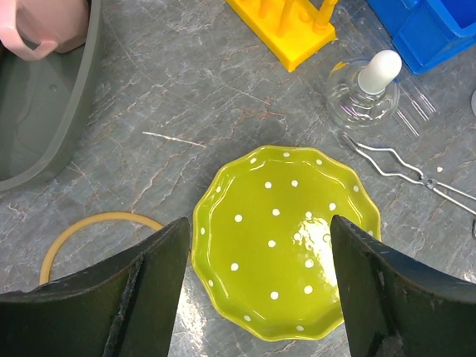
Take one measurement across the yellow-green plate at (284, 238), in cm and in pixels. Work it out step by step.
Real span ≈ 19.2 cm
Edges: (240, 327), (320, 151)
Apparent span = √((320 − 240)² + (327 − 151)²) = 193 px
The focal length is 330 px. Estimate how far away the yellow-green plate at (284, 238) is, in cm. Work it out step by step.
Distance from the camera = focal length × real span ÷ apparent span = 330 × 19.2 ÷ 193 = 32.8 cm
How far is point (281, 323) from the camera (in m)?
0.320
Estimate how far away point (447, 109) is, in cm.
40.1
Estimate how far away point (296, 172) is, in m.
0.353
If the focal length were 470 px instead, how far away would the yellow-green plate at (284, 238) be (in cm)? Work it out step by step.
Distance from the camera = focal length × real span ÷ apparent span = 470 × 19.2 ÷ 193 = 46.8 cm
